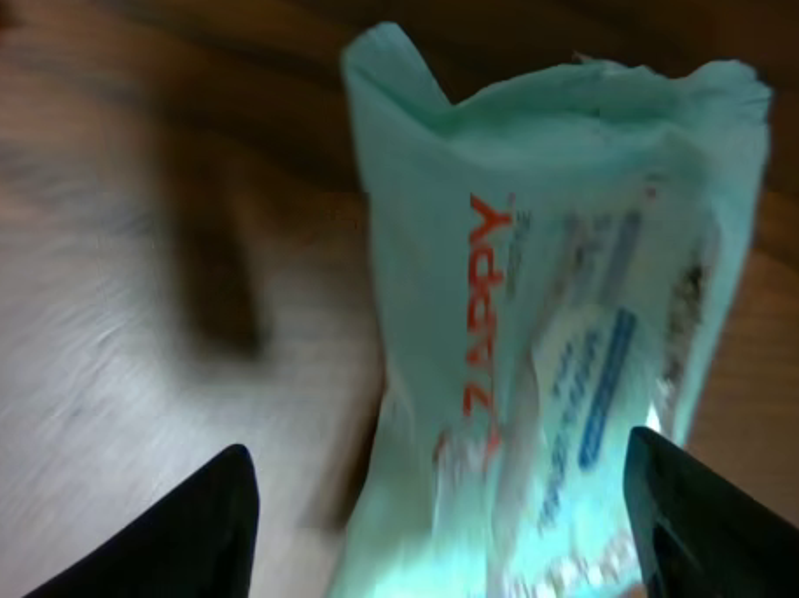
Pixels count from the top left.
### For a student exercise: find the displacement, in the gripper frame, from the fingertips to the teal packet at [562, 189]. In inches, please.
To get to the teal packet at [562, 189]: 1.0 inches right, 1.7 inches up and 1.2 inches forward.

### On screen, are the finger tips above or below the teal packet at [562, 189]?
In the camera image, the finger tips are below the teal packet at [562, 189].

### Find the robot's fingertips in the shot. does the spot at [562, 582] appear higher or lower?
The spot at [562, 582] is lower in the shot.

